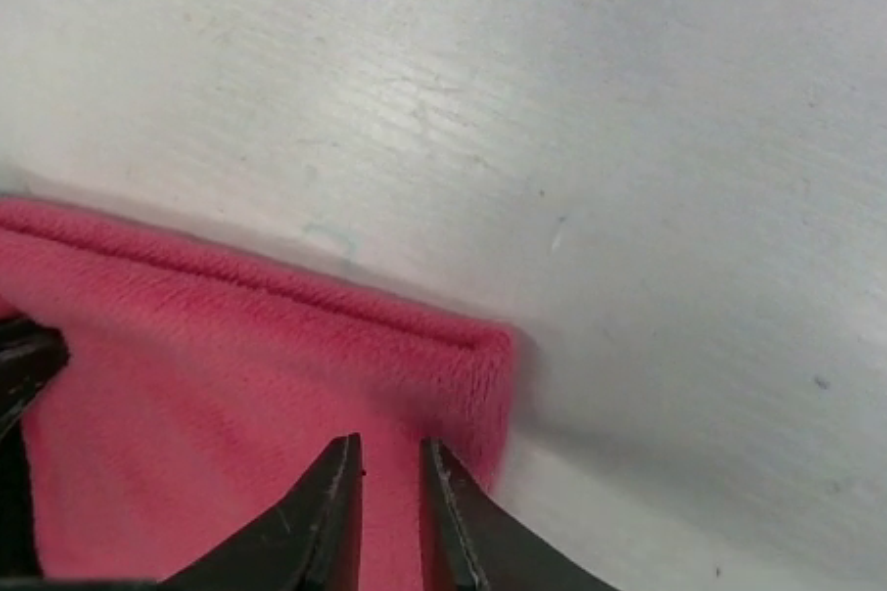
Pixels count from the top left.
What depth does the camera see the red cloth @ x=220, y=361 at? No need to be exact.
0.18 metres
gripper has to go left to reach the red cloth?
yep
